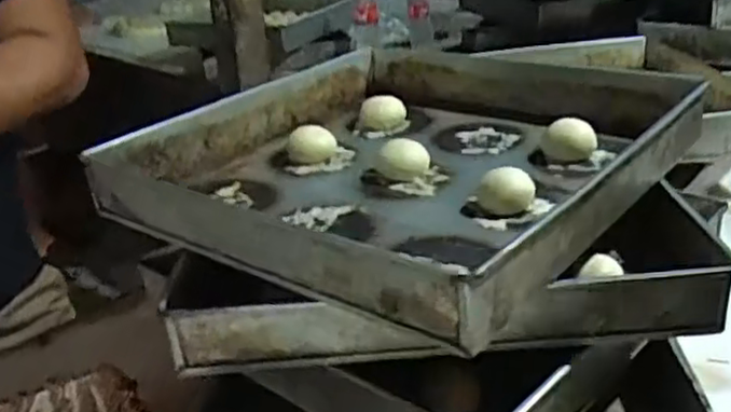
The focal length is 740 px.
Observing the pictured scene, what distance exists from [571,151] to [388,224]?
0.202m

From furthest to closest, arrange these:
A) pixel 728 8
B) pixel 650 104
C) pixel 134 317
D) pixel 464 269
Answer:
pixel 728 8 > pixel 134 317 > pixel 650 104 > pixel 464 269

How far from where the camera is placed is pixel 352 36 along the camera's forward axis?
2.331 meters

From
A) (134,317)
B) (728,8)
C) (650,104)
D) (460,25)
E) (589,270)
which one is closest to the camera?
(589,270)

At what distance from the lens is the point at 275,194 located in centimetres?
69.1

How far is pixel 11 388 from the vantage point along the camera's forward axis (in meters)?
0.843

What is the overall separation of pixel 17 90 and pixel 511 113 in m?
0.553

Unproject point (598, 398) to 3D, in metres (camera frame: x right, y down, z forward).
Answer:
(0.215, 0.177, 0.682)

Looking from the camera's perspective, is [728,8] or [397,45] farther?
[397,45]

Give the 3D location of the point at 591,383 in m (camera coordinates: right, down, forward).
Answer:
(0.205, 0.161, 0.674)

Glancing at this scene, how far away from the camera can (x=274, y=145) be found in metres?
0.819

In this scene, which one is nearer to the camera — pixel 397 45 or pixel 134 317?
pixel 134 317

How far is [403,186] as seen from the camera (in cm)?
67.0

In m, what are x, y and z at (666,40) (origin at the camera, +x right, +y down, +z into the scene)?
(0.604, -0.332, 1.486)

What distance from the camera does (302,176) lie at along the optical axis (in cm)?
72.5

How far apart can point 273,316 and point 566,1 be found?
5.196ft

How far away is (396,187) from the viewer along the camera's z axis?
2.201 ft

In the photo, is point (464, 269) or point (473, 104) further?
point (473, 104)

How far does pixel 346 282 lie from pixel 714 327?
0.861 ft

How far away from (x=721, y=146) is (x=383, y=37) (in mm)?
1425

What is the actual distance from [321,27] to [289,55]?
0.438ft

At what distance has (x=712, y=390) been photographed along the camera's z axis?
694 mm

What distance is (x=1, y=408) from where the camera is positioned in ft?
2.108
